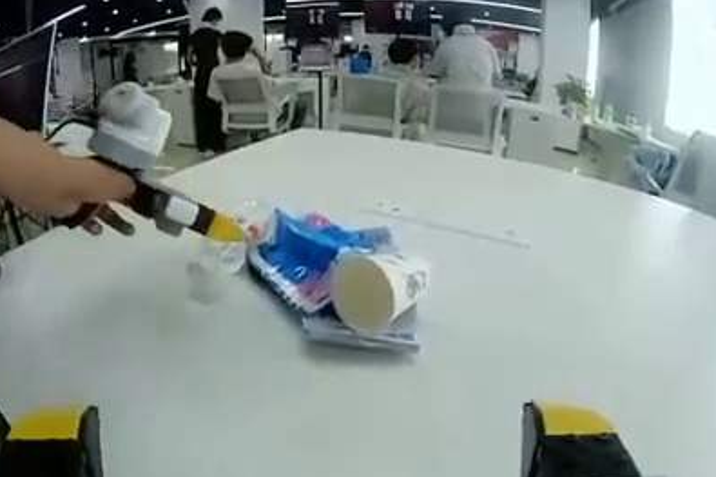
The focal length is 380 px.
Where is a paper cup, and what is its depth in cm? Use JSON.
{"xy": [376, 285], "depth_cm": 31.9}
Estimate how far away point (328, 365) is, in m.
0.328
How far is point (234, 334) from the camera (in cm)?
36.6
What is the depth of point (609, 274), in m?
0.442
